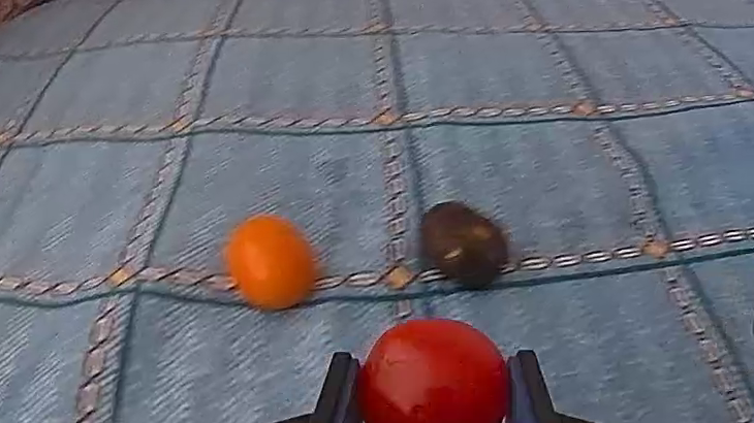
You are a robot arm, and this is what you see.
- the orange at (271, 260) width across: 0.035 m.
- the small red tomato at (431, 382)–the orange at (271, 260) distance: 0.156 m.
